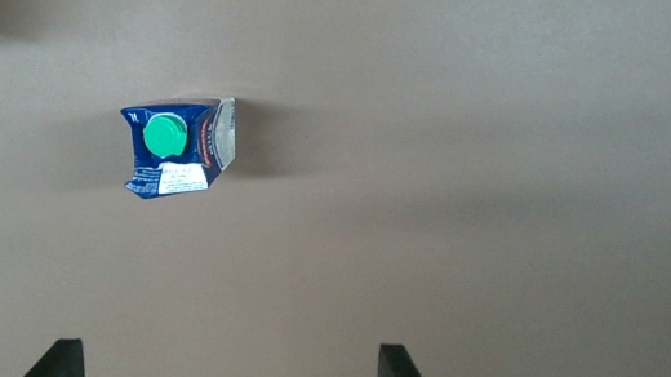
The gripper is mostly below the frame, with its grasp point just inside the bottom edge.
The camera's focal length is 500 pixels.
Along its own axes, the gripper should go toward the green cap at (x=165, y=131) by 6.4cm left and 8.2cm up.
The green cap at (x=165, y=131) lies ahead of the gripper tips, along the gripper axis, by 22.3cm.
